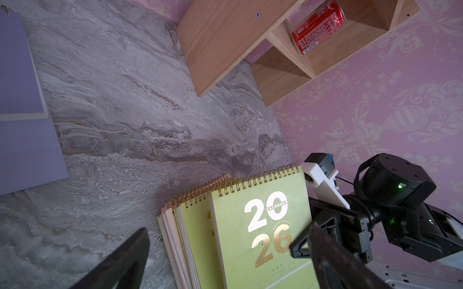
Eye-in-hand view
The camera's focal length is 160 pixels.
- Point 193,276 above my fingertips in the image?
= no
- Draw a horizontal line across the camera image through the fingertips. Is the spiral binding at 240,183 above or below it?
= above
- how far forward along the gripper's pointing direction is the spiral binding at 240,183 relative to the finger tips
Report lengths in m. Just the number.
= 0.094
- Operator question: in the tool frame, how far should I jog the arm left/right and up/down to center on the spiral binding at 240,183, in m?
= right 0.013, down 0.044
